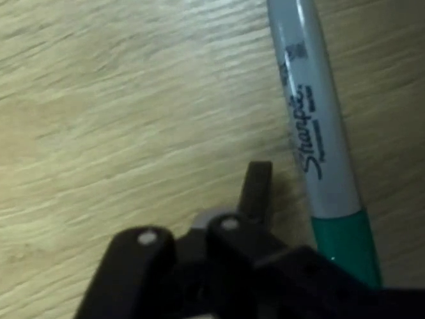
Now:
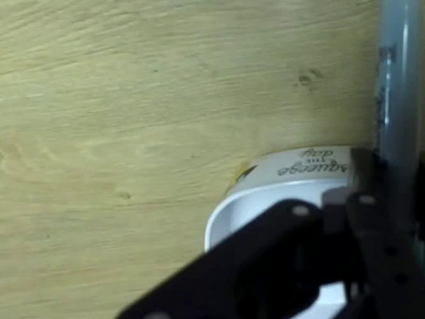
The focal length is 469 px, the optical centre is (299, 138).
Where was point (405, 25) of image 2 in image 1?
moved
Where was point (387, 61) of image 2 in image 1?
moved
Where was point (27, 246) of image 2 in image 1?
out of view
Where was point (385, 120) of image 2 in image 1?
moved
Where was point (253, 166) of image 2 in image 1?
out of view
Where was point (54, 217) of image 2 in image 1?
out of view
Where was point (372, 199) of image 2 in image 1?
on the gripper
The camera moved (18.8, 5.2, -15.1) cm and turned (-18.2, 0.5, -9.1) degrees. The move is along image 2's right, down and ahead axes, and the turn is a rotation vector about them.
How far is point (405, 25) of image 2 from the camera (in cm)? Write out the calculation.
Same point in image 1: it moved, so can't triangulate
Depth: about 15.6 cm
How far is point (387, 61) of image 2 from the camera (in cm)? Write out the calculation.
Same point in image 1: it moved, so can't triangulate
Depth: about 15.8 cm
